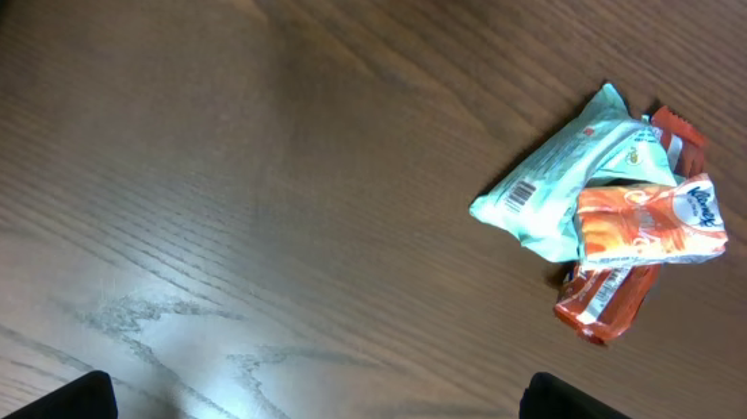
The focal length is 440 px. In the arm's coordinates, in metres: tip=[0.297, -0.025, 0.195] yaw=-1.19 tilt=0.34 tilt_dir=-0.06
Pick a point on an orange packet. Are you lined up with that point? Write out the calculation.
Orange packet: at (647, 220)
Spot straight below the gripper: (271, 245)
Gap right in the picture ≈ 0.223 m
Gap up in the picture ≈ 0.023 m
Picture right, in the arm's axes = (cos(yaw), sin(yaw)) = (cos(-1.19), sin(-1.19)) = (0.372, -0.928)
Picture up, in the arm's axes = (-sin(yaw), cos(yaw)) = (0.928, 0.372)
Move = gap right × picture right + gap up × picture up = 0.223 × (0.372, -0.928) + 0.023 × (0.928, 0.372) = (0.104, -0.198) m
Target = tip + move = (0.297, -0.025) + (0.104, -0.198) = (0.401, -0.223) m
Distance to move = √(0.104² + (-0.198)²) = 0.224 m
Lined up (within 0.02 m)? 0.224 ≥ 0.02, so no
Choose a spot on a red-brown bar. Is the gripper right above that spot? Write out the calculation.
Red-brown bar: at (604, 295)
Spot straight below the gripper: (271, 245)
Gap right in the picture ≈ 0.224 m
Gap up in the picture ≈ -0.032 m
Picture right, in the arm's axes = (cos(yaw), sin(yaw)) = (cos(-1.19), sin(-1.19)) = (0.372, -0.928)
Picture up, in the arm's axes = (-sin(yaw), cos(yaw)) = (0.928, 0.372)
Move = gap right × picture right + gap up × picture up = 0.224 × (0.372, -0.928) + (-0.032) × (0.928, 0.372) = (0.054, -0.220) m
Target = tip + move = (0.297, -0.025) + (0.054, -0.220) = (0.351, -0.245) m
Distance to move = √(0.054² + (-0.220)²) = 0.227 m
Lined up (within 0.02 m)? 0.227 ≥ 0.02, so no
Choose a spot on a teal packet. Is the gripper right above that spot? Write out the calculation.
Teal packet: at (558, 195)
Spot straight below the gripper: (271, 245)
Gap right in the picture ≈ 0.174 m
Gap up in the picture ≈ 0.037 m
Picture right, in the arm's axes = (cos(yaw), sin(yaw)) = (cos(-1.19), sin(-1.19)) = (0.372, -0.928)
Picture up, in the arm's axes = (-sin(yaw), cos(yaw)) = (0.928, 0.372)
Move = gap right × picture right + gap up × picture up = 0.174 × (0.372, -0.928) + 0.037 × (0.928, 0.372) = (0.099, -0.148) m
Target = tip + move = (0.297, -0.025) + (0.099, -0.148) = (0.396, -0.173) m
Distance to move = √(0.099² + (-0.148)²) = 0.178 m
Lined up (within 0.02 m)? 0.178 ≥ 0.02, so no
